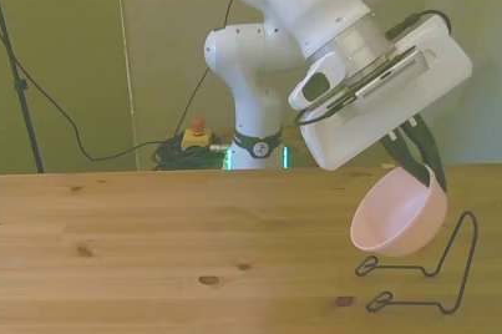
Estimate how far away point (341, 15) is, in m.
0.529
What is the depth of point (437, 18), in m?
0.555
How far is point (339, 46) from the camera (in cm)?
53.4
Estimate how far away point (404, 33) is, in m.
0.561
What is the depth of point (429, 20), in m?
0.555
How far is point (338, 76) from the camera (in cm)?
54.3
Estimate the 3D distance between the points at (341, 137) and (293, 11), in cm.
15.1
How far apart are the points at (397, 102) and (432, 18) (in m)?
0.101
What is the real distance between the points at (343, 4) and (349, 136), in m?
0.143
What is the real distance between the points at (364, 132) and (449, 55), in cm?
12.1
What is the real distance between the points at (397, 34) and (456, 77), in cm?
8.1
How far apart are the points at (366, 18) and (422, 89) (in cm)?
10.3
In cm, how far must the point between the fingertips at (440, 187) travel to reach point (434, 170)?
2.8
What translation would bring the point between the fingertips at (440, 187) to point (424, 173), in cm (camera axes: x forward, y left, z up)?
-1.2, 2.5, 1.6
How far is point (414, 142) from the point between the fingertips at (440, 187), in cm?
6.6
